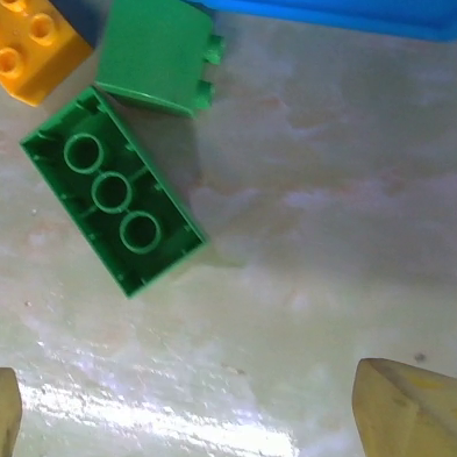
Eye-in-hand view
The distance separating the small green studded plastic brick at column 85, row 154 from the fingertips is 3.5 inches.
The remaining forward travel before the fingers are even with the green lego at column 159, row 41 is 3.3 inches.
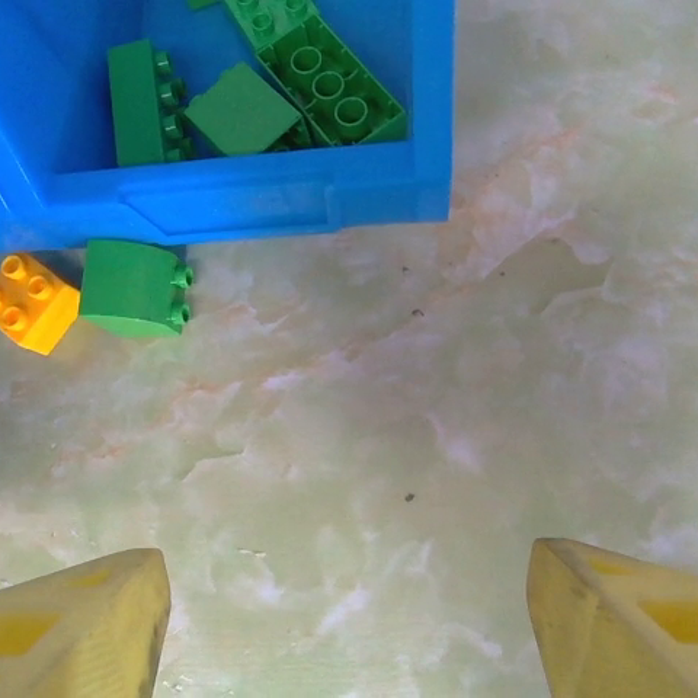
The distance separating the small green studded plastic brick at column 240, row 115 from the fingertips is 7.3 inches.
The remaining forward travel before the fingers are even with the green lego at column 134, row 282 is 5.7 inches.
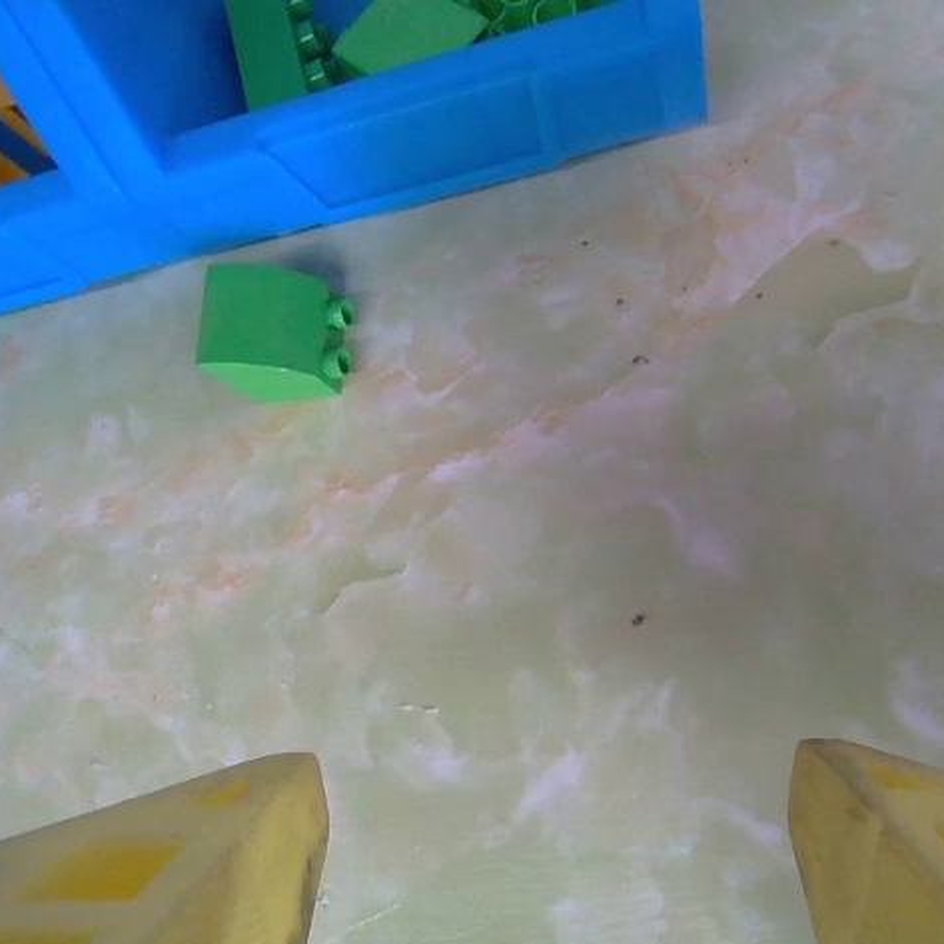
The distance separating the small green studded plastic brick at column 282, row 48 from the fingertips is 9.0 inches.
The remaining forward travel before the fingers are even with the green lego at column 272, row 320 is 6.0 inches.
